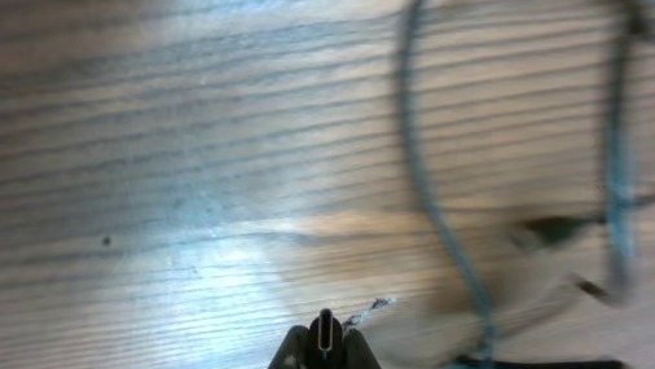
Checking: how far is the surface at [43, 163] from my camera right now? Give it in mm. 131 mm.
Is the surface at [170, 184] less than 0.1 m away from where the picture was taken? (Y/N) N.
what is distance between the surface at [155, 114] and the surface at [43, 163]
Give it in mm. 37 mm.
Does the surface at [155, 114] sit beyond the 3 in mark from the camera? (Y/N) Y.
